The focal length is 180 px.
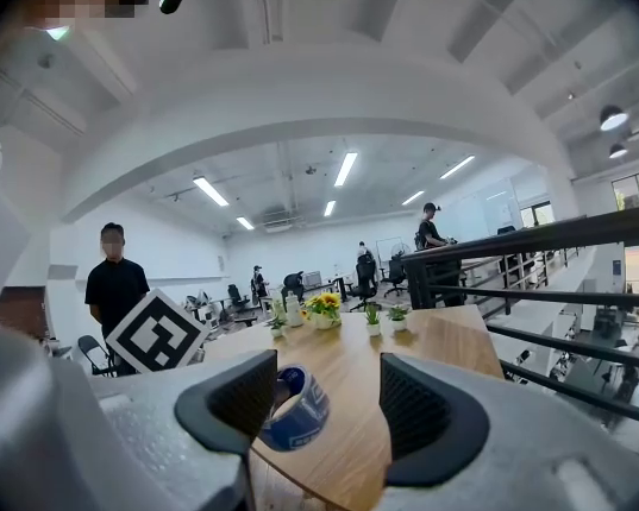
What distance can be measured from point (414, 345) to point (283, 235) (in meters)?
5.499

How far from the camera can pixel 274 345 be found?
70.0 cm

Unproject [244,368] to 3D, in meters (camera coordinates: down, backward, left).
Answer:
(0.049, -0.068, 0.034)

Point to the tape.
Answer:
(293, 411)

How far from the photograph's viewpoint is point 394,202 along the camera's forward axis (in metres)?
5.630

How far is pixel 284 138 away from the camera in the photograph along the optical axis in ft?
4.552

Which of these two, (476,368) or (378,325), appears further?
(378,325)

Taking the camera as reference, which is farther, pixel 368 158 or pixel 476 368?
pixel 368 158

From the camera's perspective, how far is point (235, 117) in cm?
117.2

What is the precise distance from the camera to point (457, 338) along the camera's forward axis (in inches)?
16.07

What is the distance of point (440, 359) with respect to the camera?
1.134ft

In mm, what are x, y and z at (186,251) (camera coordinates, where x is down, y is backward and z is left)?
(-150, -4297, 3587)

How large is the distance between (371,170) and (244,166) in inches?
126.40

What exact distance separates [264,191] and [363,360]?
194.31 inches

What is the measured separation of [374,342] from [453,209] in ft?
18.878

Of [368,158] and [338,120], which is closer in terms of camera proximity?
[338,120]

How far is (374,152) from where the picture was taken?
12.646 feet

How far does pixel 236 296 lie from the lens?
554.3 centimetres
